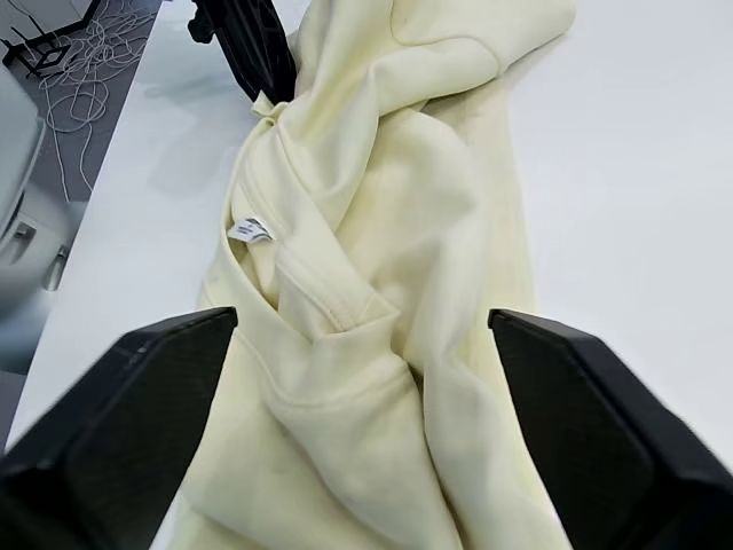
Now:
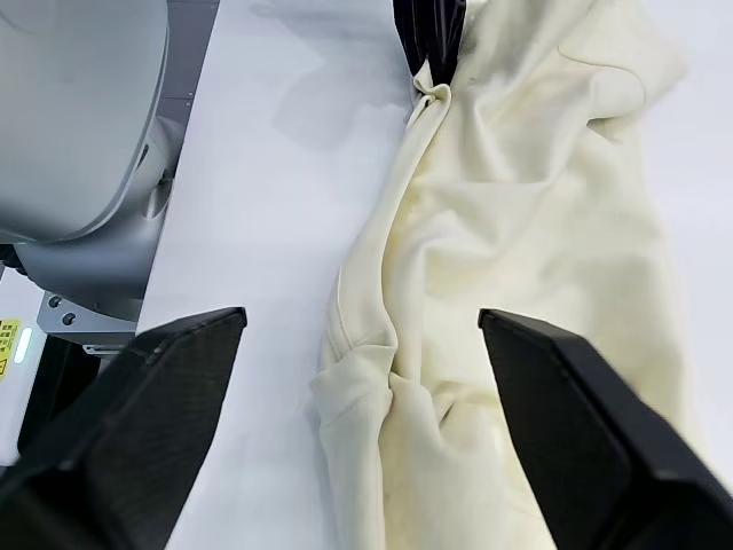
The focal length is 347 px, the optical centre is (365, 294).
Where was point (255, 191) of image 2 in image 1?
[128, 247]
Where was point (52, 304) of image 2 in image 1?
hidden
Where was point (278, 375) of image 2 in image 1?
hidden
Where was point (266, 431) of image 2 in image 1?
hidden
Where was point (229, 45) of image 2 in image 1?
[124, 129]
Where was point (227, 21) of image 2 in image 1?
[125, 110]
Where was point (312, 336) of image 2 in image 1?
hidden
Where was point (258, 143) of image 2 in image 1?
[135, 204]
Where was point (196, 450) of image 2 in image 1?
on the gripper
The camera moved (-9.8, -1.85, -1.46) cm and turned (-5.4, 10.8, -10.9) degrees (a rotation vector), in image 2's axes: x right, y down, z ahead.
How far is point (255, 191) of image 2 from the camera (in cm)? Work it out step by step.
Same point in image 1: (128, 247)
Lens distortion: small
Without the rotation = (128, 247) rotated by (5.4, -10.8, 10.9) degrees = (29, 142)
Disparity in x = 29 - 255 = -226 px
Pixels from centre = 29 - 365 = -336 px
Depth = (focal length * move right - pixels from centre * move ahead) / disparity = (347 * (-9.8) - (-336) * (-1.46)) / (-226) = (-3400.6 - 490.56) / (-226) = -3891.16 / (-226) = 17.2 cm
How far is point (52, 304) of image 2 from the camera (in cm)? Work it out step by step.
Same point in image 1: hidden, so can't triangulate
Depth by eye ≈ 26.6 cm
